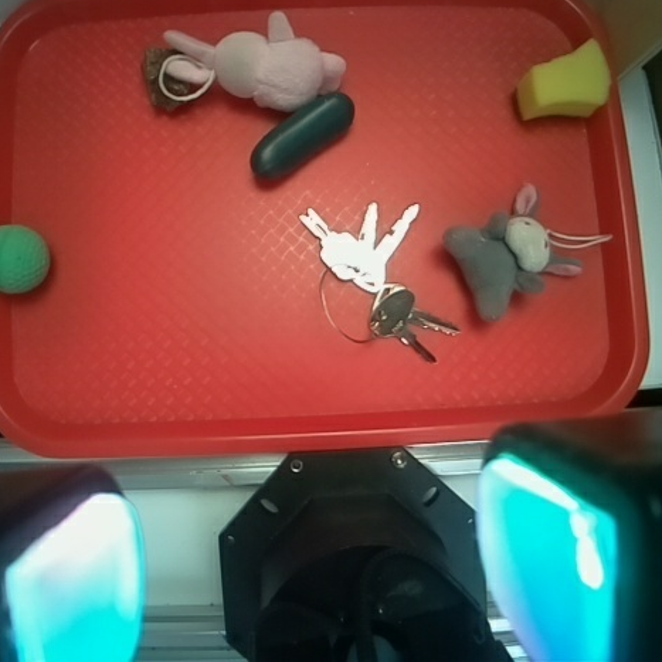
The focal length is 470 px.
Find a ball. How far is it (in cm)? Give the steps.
Position in the image: (13, 258)
Edges: (12, 224), (12, 294)
Size in pixels = 294 - 224 = 70 px
Real size ≈ 3.9 cm
Depth = focal length · real size / size in pixels = 470 · 3.9 / 70 = 26.2 cm
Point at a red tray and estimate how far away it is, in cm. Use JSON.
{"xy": [238, 407], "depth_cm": 28.6}
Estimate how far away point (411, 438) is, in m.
0.27
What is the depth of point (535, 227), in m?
0.26
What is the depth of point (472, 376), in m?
0.29
